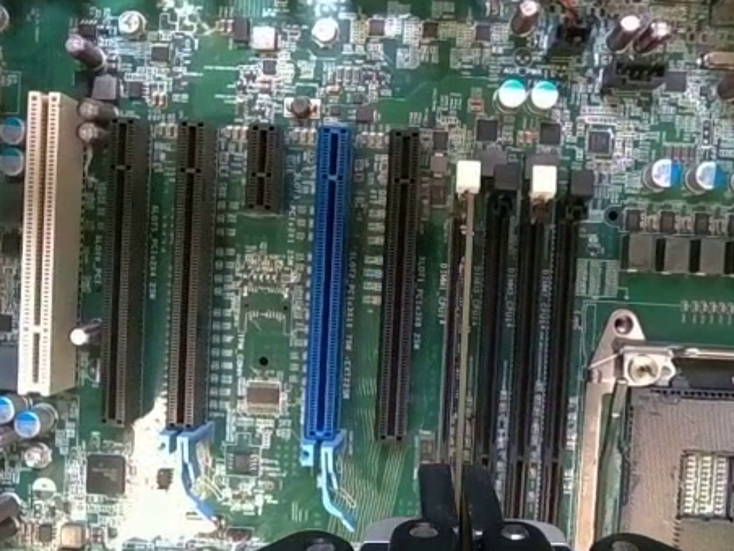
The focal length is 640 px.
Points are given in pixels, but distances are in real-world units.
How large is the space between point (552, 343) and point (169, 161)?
12.7cm

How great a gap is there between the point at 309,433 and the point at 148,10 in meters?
0.135

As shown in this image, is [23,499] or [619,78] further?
[23,499]

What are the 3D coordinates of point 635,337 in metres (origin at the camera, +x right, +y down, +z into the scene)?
(0.080, 0.018, 0.185)

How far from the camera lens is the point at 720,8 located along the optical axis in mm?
178

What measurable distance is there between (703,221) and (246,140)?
0.456 ft

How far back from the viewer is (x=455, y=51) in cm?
19.0

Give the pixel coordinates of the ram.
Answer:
(461,379)

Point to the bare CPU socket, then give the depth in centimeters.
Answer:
(710,462), 18.3 centimeters

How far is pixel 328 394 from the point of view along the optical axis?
0.184m

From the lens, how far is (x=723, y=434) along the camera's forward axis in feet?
0.600

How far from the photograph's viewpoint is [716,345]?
184mm

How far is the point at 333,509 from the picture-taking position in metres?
0.178

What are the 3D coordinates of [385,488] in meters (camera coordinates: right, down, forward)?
(0.006, 0.065, 0.193)

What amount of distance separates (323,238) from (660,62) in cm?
10.7

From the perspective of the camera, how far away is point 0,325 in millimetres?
200

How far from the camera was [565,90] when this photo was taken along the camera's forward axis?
0.187 metres
